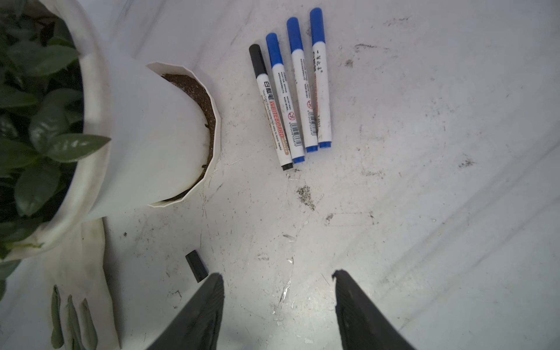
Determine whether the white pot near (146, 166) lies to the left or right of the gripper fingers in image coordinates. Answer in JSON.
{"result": "left"}
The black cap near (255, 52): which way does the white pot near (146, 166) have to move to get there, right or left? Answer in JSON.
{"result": "right"}
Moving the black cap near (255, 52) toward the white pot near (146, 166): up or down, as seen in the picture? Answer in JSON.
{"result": "down"}
